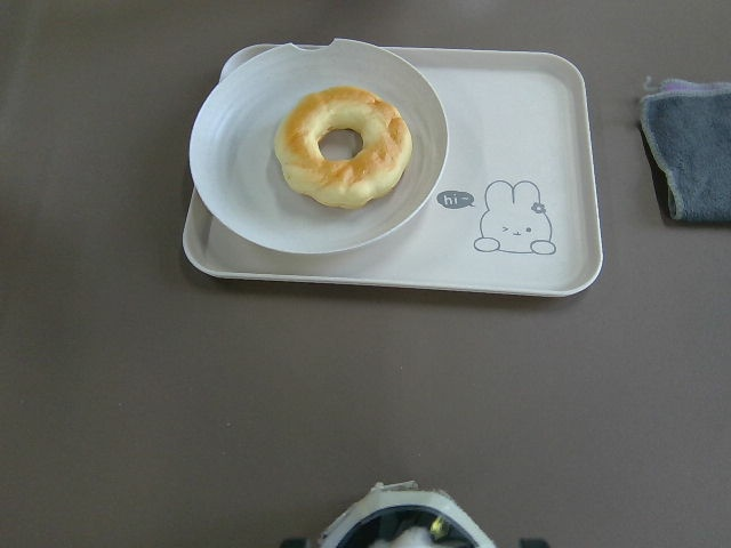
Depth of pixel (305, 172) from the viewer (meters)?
0.390
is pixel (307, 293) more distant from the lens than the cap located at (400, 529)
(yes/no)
yes
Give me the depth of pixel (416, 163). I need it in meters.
0.417
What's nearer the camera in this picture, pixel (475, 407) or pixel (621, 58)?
pixel (475, 407)
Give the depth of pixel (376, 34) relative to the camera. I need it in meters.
0.481
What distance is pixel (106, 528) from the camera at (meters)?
0.330
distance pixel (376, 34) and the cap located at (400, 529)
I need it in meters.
0.433
